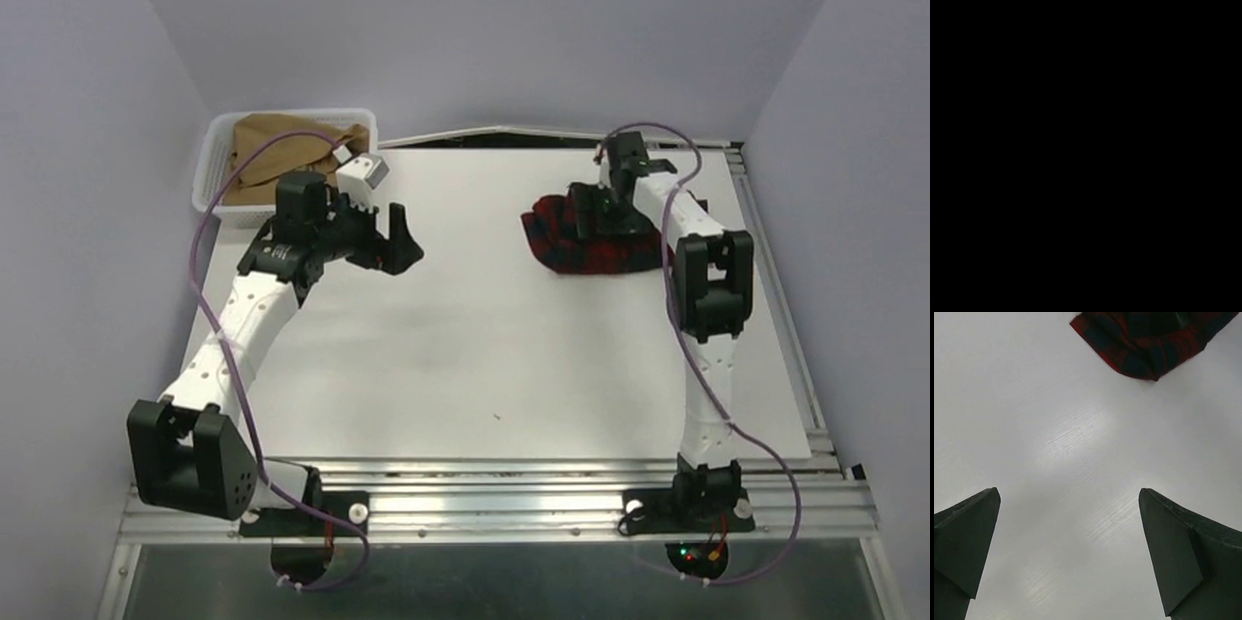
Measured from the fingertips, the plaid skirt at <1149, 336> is 37.3 centimeters away.
